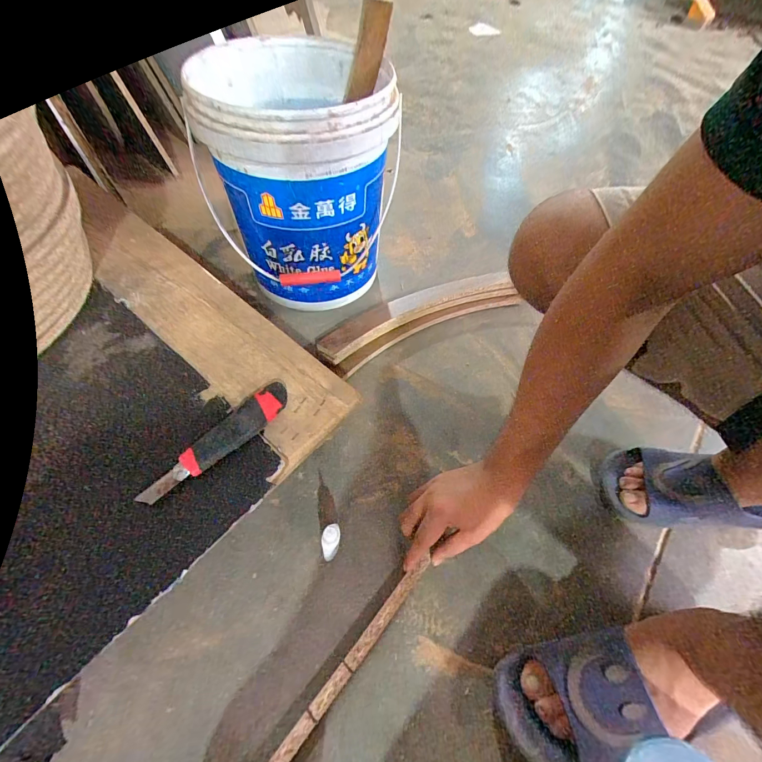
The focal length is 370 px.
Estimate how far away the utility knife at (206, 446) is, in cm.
42.1
